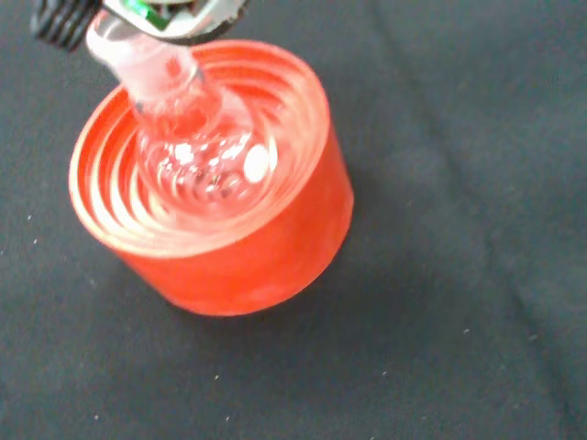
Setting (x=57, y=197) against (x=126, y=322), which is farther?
(x=57, y=197)

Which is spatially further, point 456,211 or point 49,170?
point 49,170

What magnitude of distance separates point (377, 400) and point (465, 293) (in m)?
0.048

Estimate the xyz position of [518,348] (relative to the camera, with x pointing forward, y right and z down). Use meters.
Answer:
(0.182, 0.071, 0.041)

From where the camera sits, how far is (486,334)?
186mm

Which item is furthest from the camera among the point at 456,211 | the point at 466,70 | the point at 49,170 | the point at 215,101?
the point at 49,170

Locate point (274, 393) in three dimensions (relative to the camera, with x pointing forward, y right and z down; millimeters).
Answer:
(191, -7, 59)

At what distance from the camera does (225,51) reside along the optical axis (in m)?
0.214

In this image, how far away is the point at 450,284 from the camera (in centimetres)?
19.8

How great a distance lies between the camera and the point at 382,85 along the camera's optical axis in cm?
25.5

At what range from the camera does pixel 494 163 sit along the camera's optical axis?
220mm

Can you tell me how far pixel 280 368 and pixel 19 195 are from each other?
0.157 m

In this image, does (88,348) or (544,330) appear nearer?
(544,330)

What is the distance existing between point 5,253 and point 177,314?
92mm

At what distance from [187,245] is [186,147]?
0.112ft

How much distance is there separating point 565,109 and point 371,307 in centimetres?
11.4

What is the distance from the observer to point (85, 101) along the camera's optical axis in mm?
292

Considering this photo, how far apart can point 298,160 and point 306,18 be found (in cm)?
13.5

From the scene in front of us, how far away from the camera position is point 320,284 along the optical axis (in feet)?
0.684

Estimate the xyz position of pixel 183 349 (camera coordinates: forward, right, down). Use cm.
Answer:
(20.7, -4.1, 4.7)

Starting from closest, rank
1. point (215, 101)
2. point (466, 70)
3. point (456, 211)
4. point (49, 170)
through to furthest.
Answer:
point (215, 101), point (456, 211), point (466, 70), point (49, 170)

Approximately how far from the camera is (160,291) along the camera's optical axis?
20.9 cm

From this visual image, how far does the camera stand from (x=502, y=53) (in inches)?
9.80
